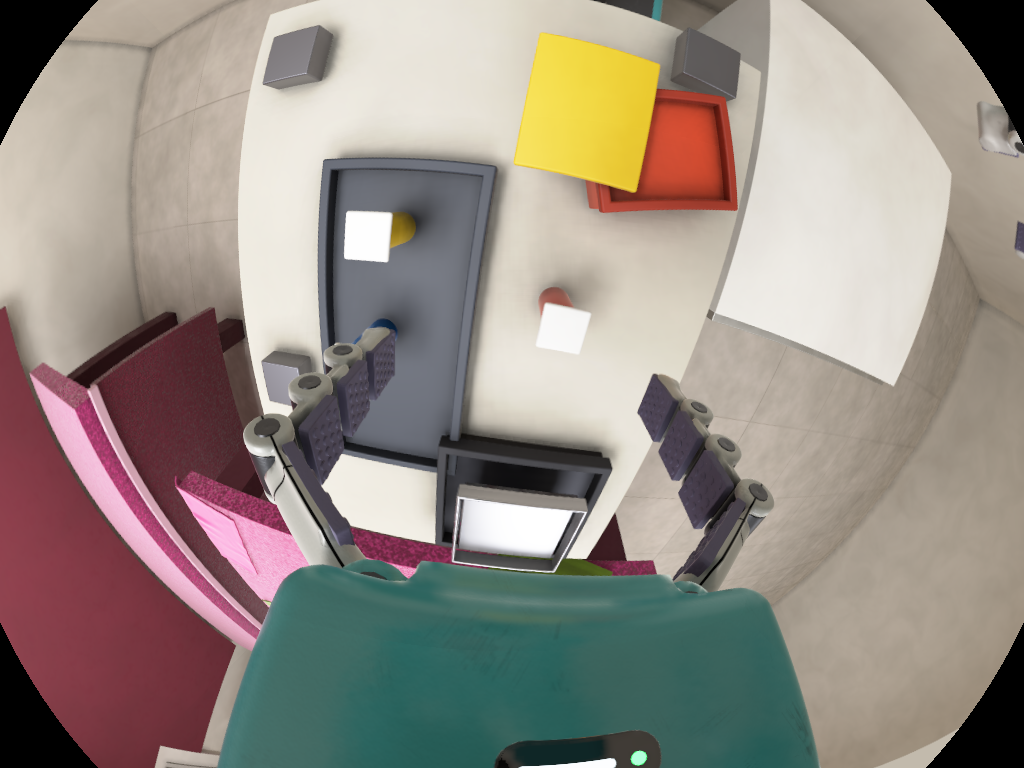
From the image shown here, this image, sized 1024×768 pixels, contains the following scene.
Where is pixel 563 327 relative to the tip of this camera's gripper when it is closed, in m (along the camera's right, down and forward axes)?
(0.031, -0.035, 0.086)

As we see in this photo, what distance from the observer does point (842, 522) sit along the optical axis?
6.010 ft

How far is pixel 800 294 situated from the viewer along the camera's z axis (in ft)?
1.434

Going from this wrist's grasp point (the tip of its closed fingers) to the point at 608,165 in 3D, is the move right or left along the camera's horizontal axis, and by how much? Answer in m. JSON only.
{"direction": "right", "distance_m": 0.057}

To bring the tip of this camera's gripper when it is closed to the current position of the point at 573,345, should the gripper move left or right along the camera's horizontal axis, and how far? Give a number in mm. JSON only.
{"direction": "right", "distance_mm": 39}

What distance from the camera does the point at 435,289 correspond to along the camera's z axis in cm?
28.6

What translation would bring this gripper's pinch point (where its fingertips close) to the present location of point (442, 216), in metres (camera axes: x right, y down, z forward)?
(-0.063, -0.133, 0.105)

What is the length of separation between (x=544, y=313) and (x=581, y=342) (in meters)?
0.035

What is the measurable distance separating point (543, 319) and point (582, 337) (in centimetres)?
3.1

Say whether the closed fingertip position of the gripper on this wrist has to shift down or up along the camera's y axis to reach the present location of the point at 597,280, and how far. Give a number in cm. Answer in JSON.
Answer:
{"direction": "up", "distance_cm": 8.7}

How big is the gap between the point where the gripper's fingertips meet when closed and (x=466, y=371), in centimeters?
17.0

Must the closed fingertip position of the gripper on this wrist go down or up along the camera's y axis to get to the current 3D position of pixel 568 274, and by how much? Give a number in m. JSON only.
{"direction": "up", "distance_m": 0.091}

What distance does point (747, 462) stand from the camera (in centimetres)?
137.5

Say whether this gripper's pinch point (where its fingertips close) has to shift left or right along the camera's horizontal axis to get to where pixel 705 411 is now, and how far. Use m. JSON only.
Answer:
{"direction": "right", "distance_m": 0.072}

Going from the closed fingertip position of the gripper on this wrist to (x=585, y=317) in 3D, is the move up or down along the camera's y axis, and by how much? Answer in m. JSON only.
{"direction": "up", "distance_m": 0.042}

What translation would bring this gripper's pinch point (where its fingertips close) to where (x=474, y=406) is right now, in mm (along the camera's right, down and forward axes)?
(-45, 29, 207)

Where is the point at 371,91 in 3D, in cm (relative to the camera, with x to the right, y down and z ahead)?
(-12.1, -25.2, 19.9)

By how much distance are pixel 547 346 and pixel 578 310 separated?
35mm

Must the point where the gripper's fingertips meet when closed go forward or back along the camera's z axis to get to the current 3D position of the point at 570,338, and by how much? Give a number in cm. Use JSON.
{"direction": "forward", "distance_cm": 9.1}

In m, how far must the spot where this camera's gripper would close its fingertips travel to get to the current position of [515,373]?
0.187
